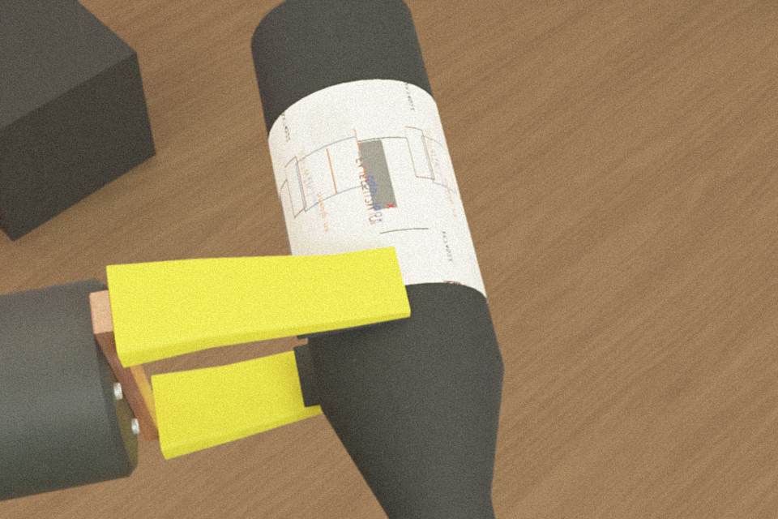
Prompt: What's the camera's distance to the point at (261, 56)?
Response: ~442 mm

Prompt: From this vantage point, how far off is the point at (425, 246)?
Response: ~394 mm

Prompt: Please compute the straight-line distance between the point at (425, 246) and the point at (261, 56).
Response: ~99 mm

Prompt: The point at (311, 410) is how far from the camera?
Response: ~436 mm

Prompt: From the point at (71, 461), how far is the point at (487, 334)?
Response: ~131 mm

